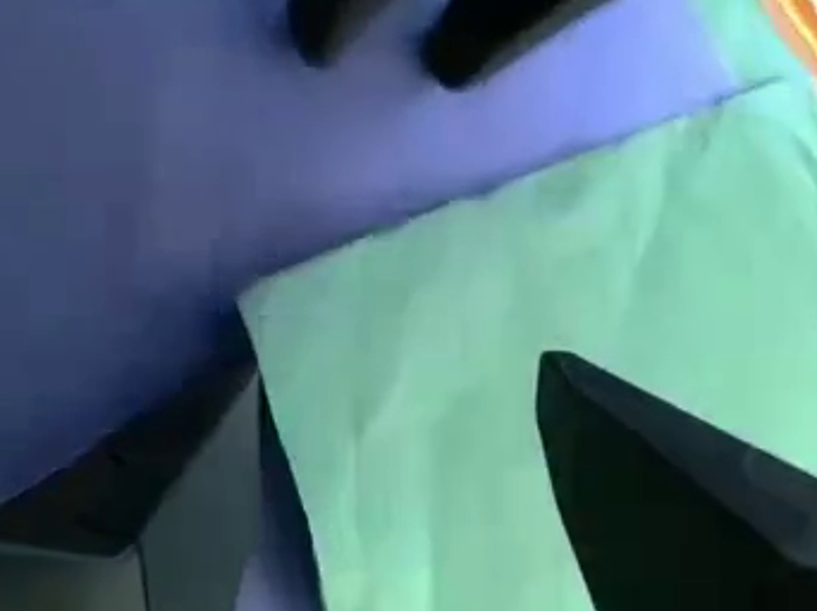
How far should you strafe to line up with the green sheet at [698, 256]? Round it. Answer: 3 inches right
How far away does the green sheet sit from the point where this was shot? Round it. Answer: 8 inches
